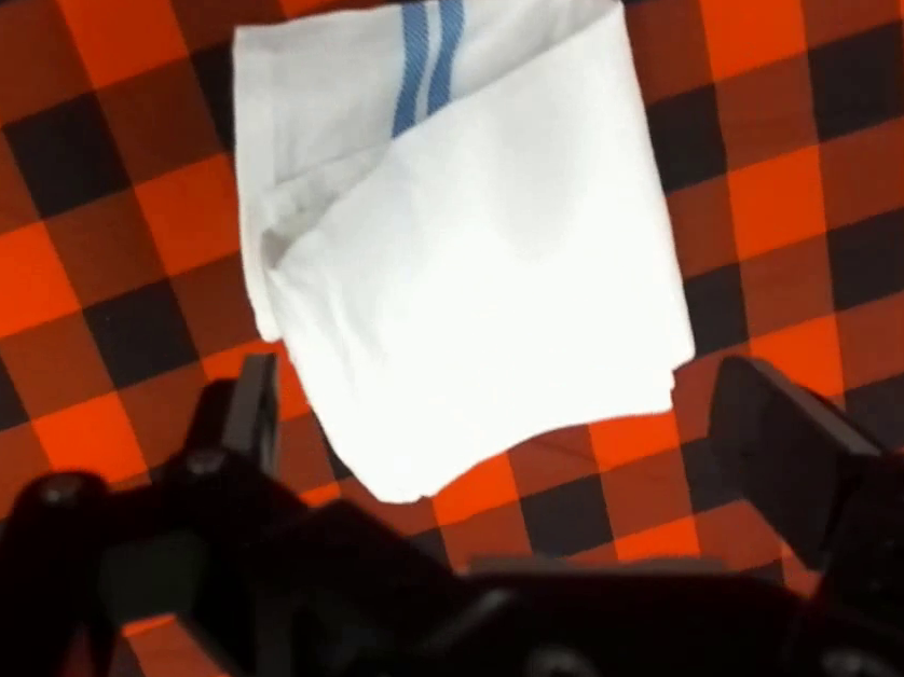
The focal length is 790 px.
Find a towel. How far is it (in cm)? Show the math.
Location: (459, 261)
Edges: (406, 3), (498, 452)
Span in pixels = sqrt((498 - 406)^2 + (452 - 3)^2) = 458 px
Physical span: about 19.9 cm
Distance = focal length * physical span / span in pixels = 790 * 19.9 / 458 = 34.3 cm
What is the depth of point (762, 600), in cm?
9.3
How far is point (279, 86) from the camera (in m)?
0.30
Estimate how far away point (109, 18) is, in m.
0.30
